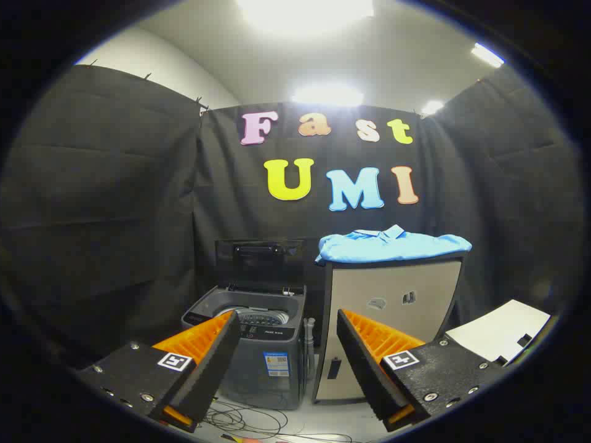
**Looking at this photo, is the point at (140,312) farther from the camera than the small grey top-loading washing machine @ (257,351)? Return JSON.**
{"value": true}

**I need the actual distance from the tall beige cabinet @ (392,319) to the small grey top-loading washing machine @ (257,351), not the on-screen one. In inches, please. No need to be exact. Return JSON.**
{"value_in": 15}

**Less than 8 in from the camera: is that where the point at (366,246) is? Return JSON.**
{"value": false}

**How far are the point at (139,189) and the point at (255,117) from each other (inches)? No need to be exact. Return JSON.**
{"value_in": 38}

